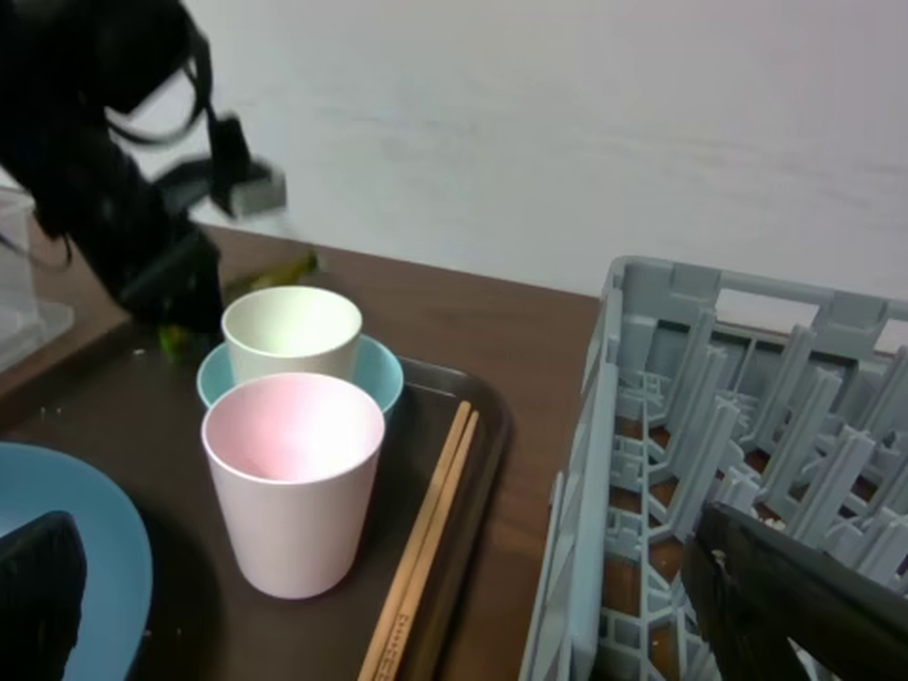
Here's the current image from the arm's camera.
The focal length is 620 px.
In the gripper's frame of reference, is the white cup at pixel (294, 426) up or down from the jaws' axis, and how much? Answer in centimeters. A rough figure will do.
It's 9 centimeters down.
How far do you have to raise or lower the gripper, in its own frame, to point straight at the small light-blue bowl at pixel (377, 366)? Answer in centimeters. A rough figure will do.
You'd move 10 centimeters down.
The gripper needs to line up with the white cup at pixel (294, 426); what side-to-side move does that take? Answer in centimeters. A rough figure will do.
Something like 4 centimeters to the left.
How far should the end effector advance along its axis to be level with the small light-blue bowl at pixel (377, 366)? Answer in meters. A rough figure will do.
Around 0.27 meters forward.
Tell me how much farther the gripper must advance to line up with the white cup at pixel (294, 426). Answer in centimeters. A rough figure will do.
Still 18 centimeters.
